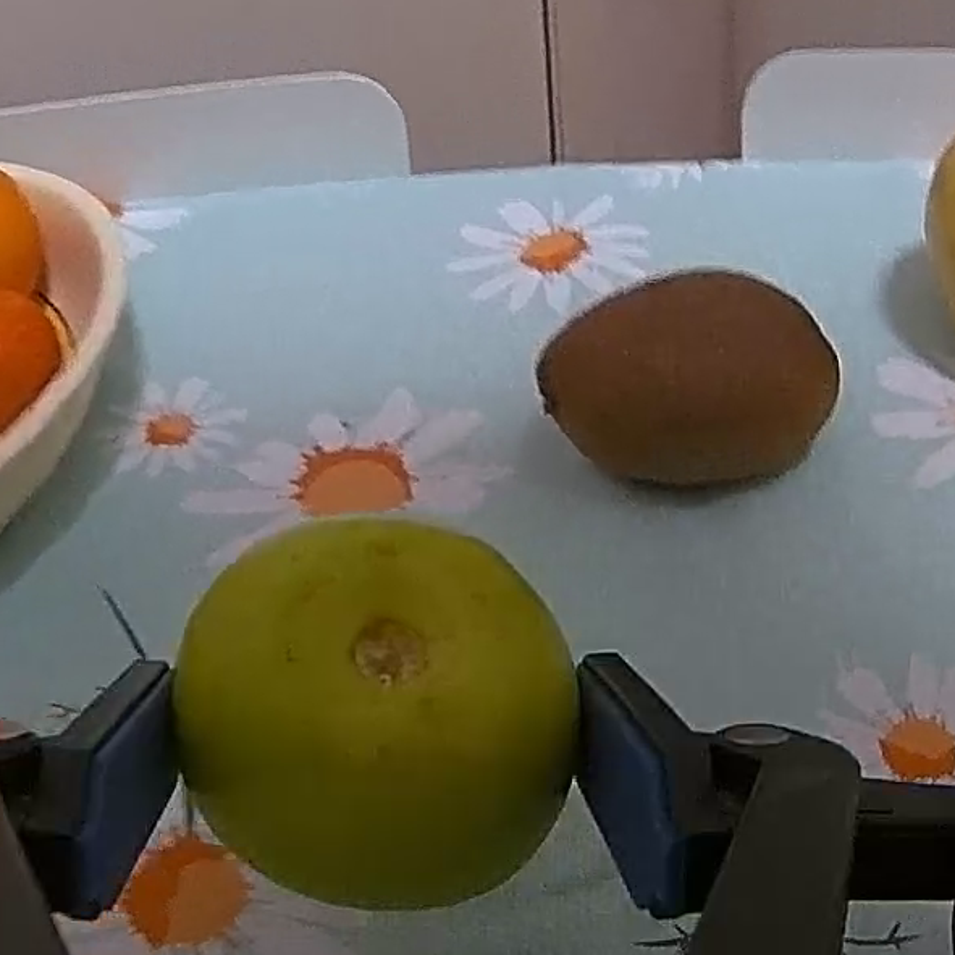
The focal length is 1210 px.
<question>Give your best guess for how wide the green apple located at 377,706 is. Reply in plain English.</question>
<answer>Measured across, the green apple located at 377,706 comes to 4.5 centimeters.</answer>
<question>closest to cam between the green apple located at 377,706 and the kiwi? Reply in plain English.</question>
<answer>Measured from the camera, the closer of the green apple located at 377,706 and the kiwi is the green apple.</answer>
